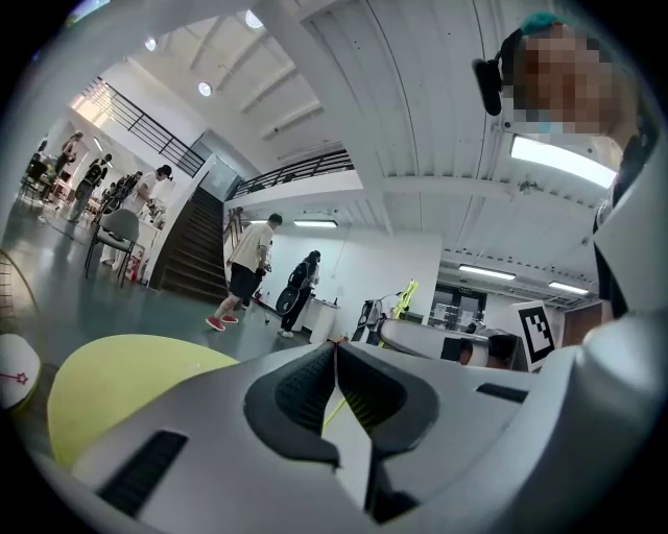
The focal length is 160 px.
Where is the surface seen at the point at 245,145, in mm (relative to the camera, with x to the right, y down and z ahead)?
(-3575, -4935, 4939)

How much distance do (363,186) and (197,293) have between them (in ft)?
9.79

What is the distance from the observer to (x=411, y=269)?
254.4 centimetres

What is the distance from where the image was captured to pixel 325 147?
5.00 meters

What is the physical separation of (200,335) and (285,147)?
732.8cm

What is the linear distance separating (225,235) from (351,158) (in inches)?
149.23

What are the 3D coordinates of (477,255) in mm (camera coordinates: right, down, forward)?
(2969, -253, 2606)

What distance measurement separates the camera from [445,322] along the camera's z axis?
3.92 m

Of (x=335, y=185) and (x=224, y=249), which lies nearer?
(x=335, y=185)

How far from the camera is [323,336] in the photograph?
2.39m

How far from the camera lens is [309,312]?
2959mm

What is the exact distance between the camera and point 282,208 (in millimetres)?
3294

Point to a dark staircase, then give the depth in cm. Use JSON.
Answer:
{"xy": [192, 250], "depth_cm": 244.1}

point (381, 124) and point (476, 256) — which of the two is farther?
point (476, 256)

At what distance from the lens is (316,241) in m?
3.73

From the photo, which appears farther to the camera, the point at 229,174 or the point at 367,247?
the point at 229,174

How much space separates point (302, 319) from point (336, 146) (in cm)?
570.3

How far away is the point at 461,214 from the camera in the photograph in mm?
1906
